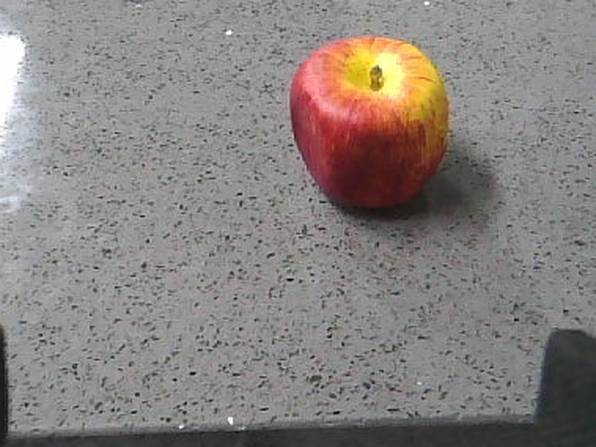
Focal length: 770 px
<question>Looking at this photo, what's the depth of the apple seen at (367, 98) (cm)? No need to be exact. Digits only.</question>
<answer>32</answer>
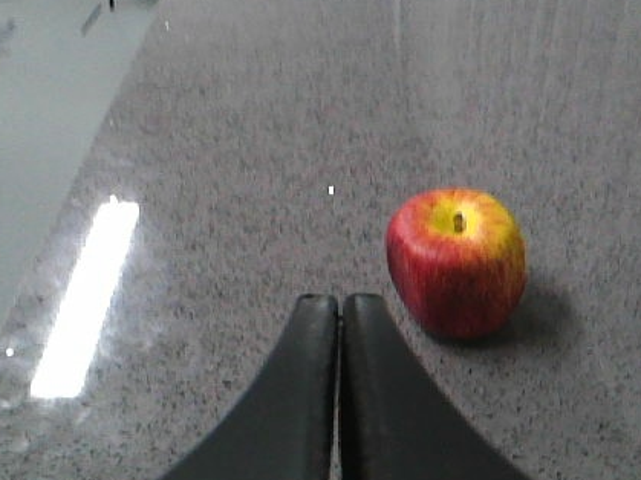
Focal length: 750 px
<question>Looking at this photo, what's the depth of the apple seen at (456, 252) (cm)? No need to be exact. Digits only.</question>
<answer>36</answer>
